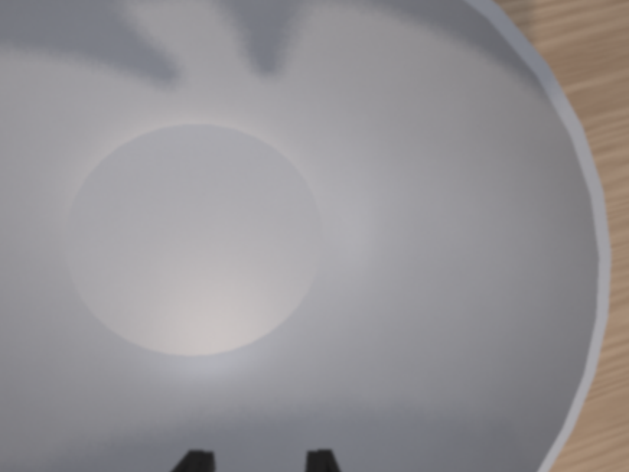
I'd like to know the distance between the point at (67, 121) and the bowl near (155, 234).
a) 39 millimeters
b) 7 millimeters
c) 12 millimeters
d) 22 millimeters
a)
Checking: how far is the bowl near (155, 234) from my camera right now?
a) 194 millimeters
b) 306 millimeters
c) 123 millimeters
a)
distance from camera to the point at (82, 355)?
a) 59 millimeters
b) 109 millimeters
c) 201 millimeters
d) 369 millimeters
c)
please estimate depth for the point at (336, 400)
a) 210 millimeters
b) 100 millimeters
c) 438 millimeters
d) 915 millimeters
a)
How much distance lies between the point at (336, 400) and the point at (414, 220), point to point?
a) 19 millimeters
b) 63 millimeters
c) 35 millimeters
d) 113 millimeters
b)
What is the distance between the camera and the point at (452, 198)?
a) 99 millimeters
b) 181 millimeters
b)
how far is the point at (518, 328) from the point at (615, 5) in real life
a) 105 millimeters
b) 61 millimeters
a)
